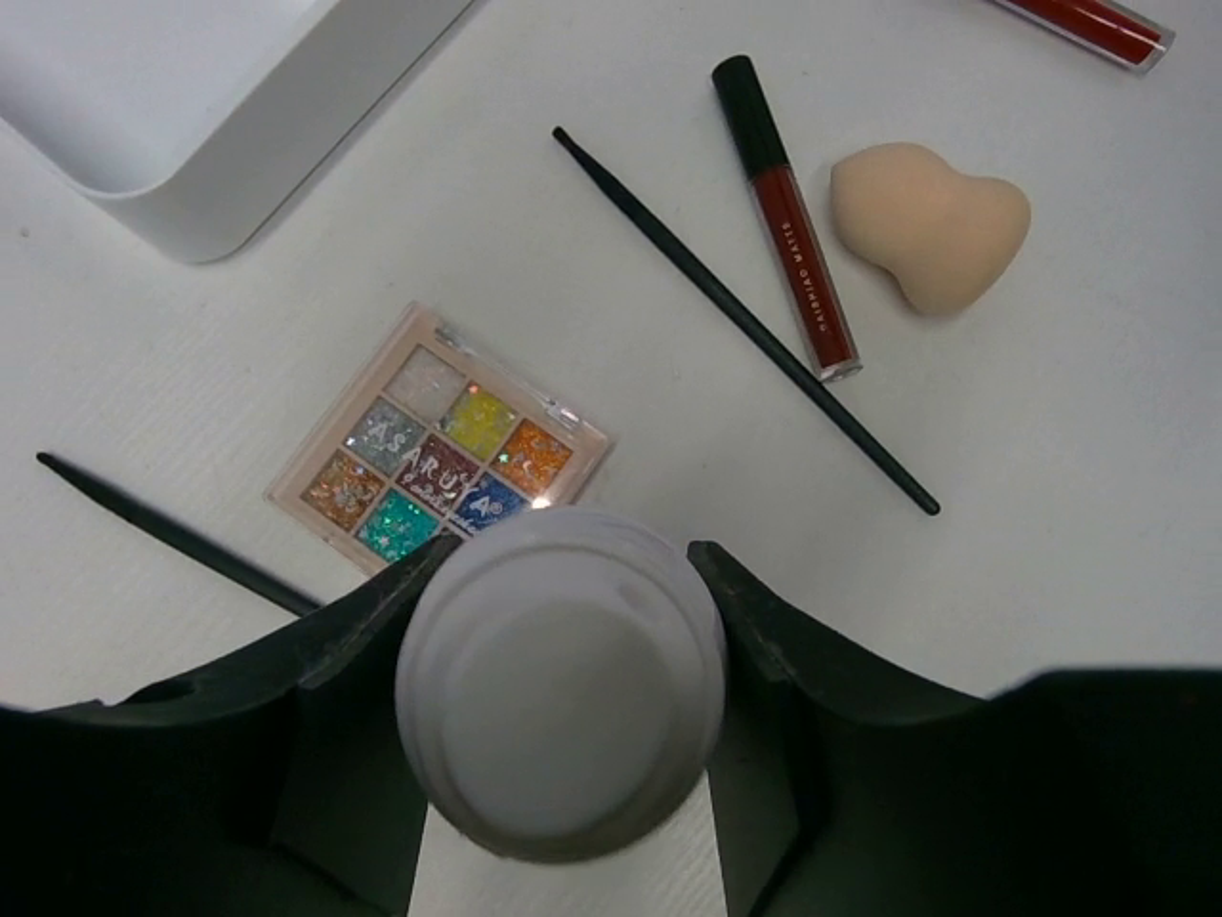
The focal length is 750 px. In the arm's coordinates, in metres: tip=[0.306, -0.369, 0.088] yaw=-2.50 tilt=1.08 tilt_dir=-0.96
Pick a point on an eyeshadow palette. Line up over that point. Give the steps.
Eyeshadow palette: pixel (440, 440)
Going straight down, the gripper lands at: (575, 555)
Offset right in the picture ~ -0.038 m
Offset up in the picture ~ 0.037 m
Picture right, in the arm's axes = (cos(yaw), sin(yaw)) = (cos(-2.50), sin(-2.50)) = (-0.801, -0.598)
Picture up, in the arm's axes = (-sin(yaw), cos(yaw)) = (0.598, -0.801)
Move = offset right * picture right + offset up * picture up = -0.038 * (-0.801, -0.598) + 0.037 * (0.598, -0.801) = (0.053, -0.007) m
New position = tip + move = (0.306, -0.369) + (0.053, -0.007) = (0.359, -0.376) m
Length of the move = sqrt(0.053**2 + (-0.007)**2) = 0.053 m
Lined up to begin with (within 0.02 m)? 0.053 >= 0.02, so no
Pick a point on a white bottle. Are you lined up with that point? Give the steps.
White bottle: pixel (562, 673)
Going straight down, the gripper lands at: (575, 555)
Offset right in the picture ~ -0.002 m
Offset up in the picture ~ -0.020 m
Picture right, in the arm's axes = (cos(yaw), sin(yaw)) = (cos(-2.50), sin(-2.50)) = (-0.801, -0.598)
Picture up, in the arm's axes = (-sin(yaw), cos(yaw)) = (0.598, -0.801)
Move = offset right * picture right + offset up * picture up = -0.002 * (-0.801, -0.598) + (-0.020) * (0.598, -0.801) = (-0.010, 0.017) m
New position = tip + move = (0.306, -0.369) + (-0.010, 0.017) = (0.296, -0.352) m
Length of the move = sqrt((-0.010)**2 + 0.017**2) = 0.01972 m
Lined up (within 0.02 m)? 0.01972 < 0.02, so yes
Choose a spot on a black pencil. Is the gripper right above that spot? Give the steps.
Black pencil: pixel (655, 230)
Going straight down, the gripper lands at: (575, 555)
Offset right in the picture ~ 0.024 m
Offset up in the picture ~ 0.102 m
Picture right, in the arm's axes = (cos(yaw), sin(yaw)) = (cos(-2.50), sin(-2.50)) = (-0.801, -0.598)
Picture up, in the arm's axes = (-sin(yaw), cos(yaw)) = (0.598, -0.801)
Move = offset right * picture right + offset up * picture up = 0.024 * (-0.801, -0.598) + 0.102 * (0.598, -0.801) = (0.042, -0.096) m
New position = tip + move = (0.306, -0.369) + (0.042, -0.096) = (0.348, -0.465) m
Length of the move = sqrt(0.042**2 + (-0.096)**2) = 0.105 m
Lined up (within 0.02 m)? 0.105 >= 0.02, so no
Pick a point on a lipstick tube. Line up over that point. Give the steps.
Lipstick tube: pixel (760, 151)
Going straight down, the gripper lands at: (575, 555)
Offset right in the picture ~ 0.054 m
Offset up in the picture ~ 0.124 m
Picture right, in the arm's axes = (cos(yaw), sin(yaw)) = (cos(-2.50), sin(-2.50)) = (-0.801, -0.598)
Picture up, in the arm's axes = (-sin(yaw), cos(yaw)) = (0.598, -0.801)
Move = offset right * picture right + offset up * picture up = 0.054 * (-0.801, -0.598) + 0.124 * (0.598, -0.801) = (0.031, -0.132) m
New position = tip + move = (0.306, -0.369) + (0.031, -0.132) = (0.337, -0.501) m
Length of the move = sqrt(0.031**2 + (-0.132)**2) = 0.136 m
Lined up to begin with (within 0.02 m)? 0.136 >= 0.02, so no
